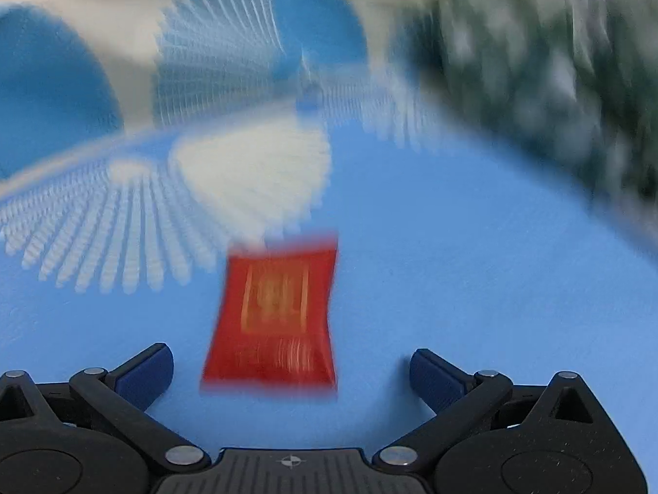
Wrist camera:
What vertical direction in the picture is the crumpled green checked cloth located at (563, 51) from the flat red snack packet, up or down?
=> up
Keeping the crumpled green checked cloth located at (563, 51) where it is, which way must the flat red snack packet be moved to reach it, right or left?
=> right
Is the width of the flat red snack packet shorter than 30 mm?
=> nope
